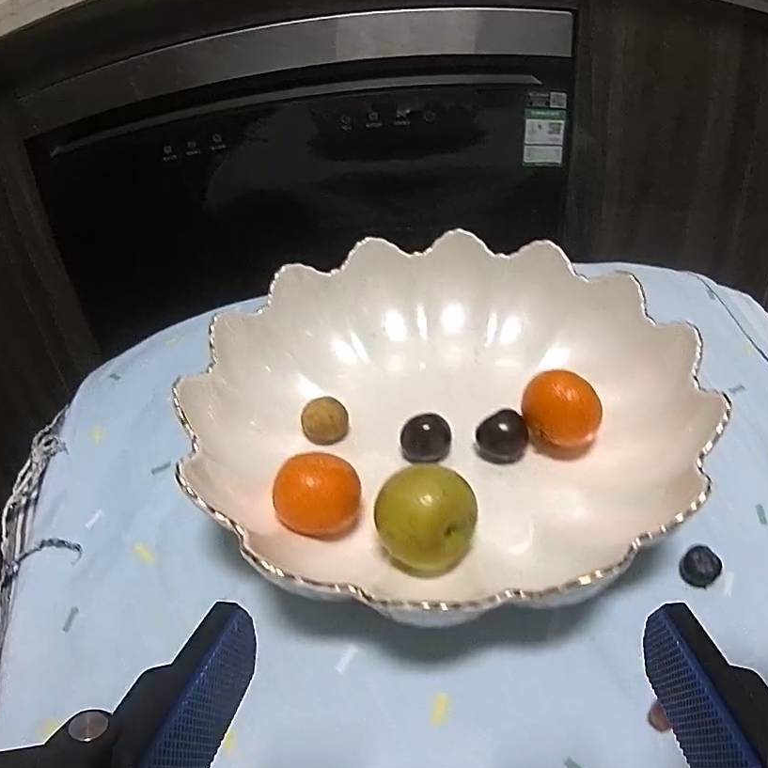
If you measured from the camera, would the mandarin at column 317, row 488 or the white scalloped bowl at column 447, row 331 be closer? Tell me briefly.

Closer: the mandarin

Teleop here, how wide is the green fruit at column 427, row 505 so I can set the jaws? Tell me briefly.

Around 4.6 cm across.

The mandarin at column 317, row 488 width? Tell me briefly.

Around 4.3 cm across.

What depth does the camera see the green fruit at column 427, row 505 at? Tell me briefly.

25.1 cm from the camera.

